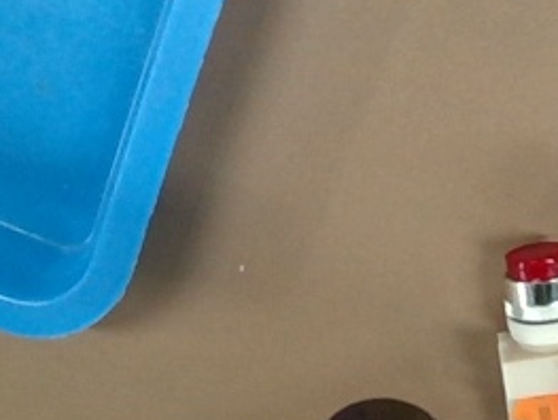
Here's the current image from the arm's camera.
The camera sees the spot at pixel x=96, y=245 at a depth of 28.7 centimetres.
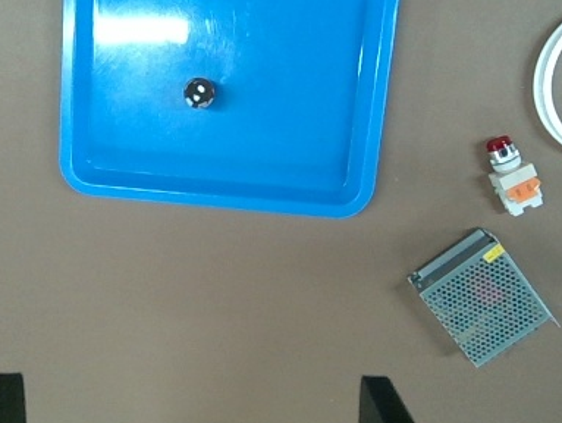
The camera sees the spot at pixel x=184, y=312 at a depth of 65.8 centimetres.
